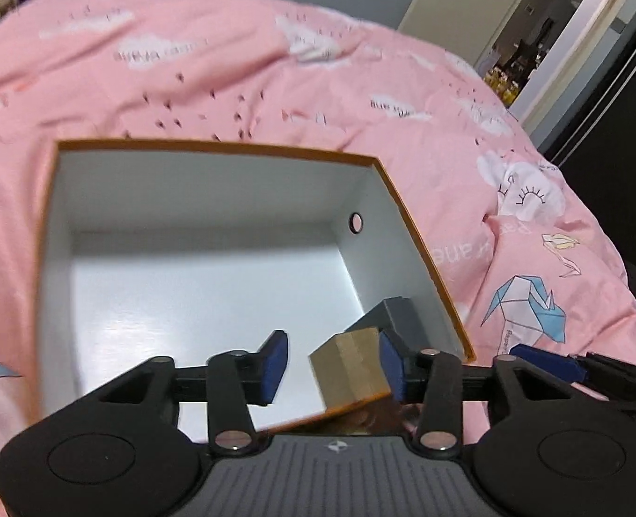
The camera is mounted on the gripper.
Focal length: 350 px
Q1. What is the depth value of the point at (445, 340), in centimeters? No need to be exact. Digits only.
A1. 28

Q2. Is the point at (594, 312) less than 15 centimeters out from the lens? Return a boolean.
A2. false

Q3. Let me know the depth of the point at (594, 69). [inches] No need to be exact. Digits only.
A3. 54

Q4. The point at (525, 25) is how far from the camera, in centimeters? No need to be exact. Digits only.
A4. 347

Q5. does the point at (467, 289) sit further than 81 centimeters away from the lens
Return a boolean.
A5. false

